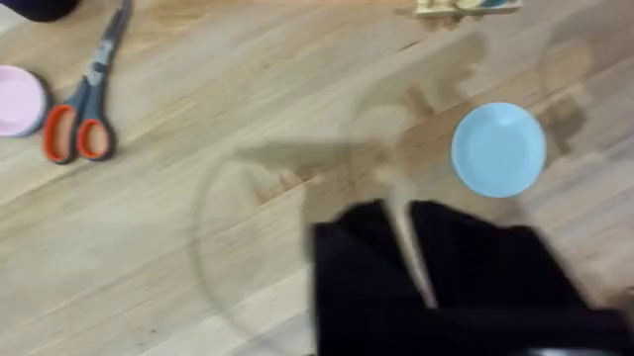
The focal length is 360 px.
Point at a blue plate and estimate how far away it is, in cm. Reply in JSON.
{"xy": [499, 148], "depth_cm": 43.8}
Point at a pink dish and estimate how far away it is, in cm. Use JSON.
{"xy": [20, 101], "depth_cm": 41.3}
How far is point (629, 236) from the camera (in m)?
0.448
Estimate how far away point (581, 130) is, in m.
0.446
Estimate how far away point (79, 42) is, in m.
0.427
